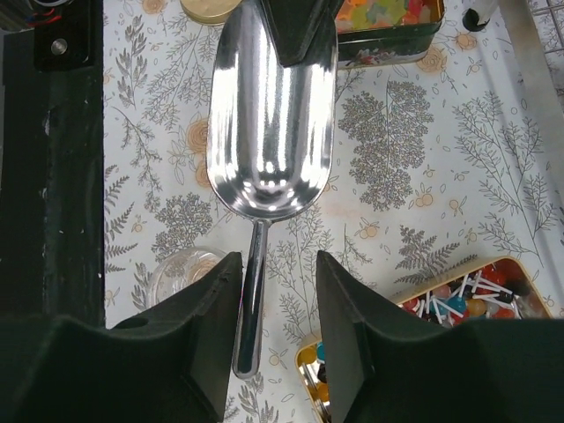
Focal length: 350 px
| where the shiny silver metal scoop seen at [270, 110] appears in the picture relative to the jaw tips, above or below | above |
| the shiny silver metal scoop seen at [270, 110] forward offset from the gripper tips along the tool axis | 0.054m |
